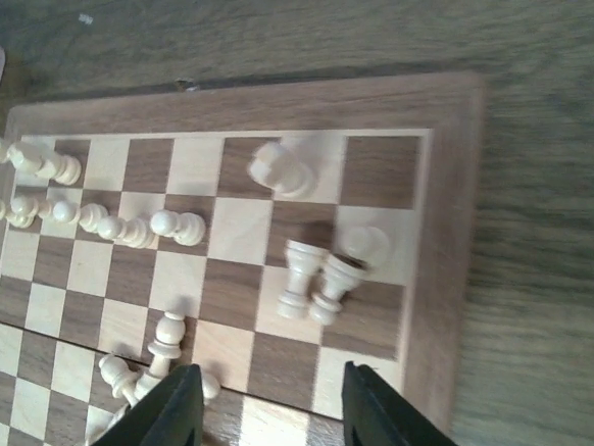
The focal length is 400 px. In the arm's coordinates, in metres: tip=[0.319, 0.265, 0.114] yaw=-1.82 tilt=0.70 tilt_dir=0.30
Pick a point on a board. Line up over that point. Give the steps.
Board: pixel (393, 143)
Where the gripper would land: (345, 353)
Offset right in the picture ≈ 0.022 m
Offset up in the picture ≈ 0.084 m
Picture right, in the arm's axes = (cos(yaw), sin(yaw)) = (cos(-1.82), sin(-1.82)) = (-0.247, -0.969)
Picture up, in the arm's axes = (-sin(yaw), cos(yaw)) = (0.969, -0.247)
Move = offset right × picture right + offset up × picture up = 0.022 × (-0.247, -0.969) + 0.084 × (0.969, -0.247) = (0.076, -0.042) m
Goal = tip + move = (0.319, 0.265) + (0.076, -0.042) = (0.395, 0.223) m
Length of the move = √(0.076² + (-0.042)²) = 0.087 m
Lined up already (within 0.02 m)? 0.087 ≥ 0.02, so no
